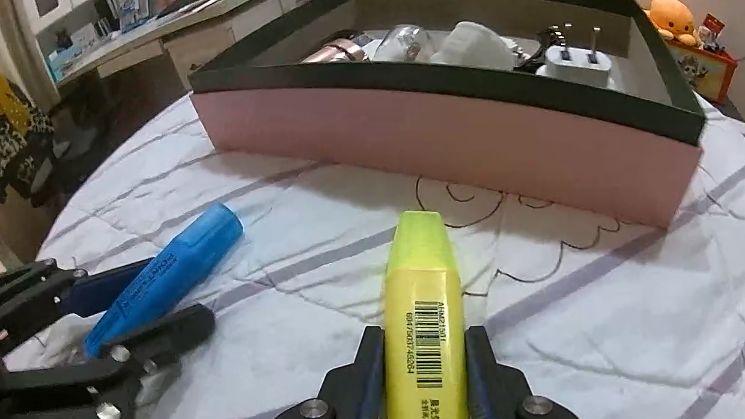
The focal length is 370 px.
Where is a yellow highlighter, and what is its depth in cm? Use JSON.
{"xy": [427, 413], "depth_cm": 9.6}
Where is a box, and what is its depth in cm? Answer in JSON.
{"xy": [707, 71], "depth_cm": 75.7}
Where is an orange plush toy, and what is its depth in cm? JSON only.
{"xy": [670, 17], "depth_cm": 70.6}
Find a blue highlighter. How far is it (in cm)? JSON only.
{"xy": [196, 250], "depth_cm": 14.3}
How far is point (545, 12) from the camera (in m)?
0.274
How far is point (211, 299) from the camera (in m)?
0.141
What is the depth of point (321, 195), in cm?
17.7
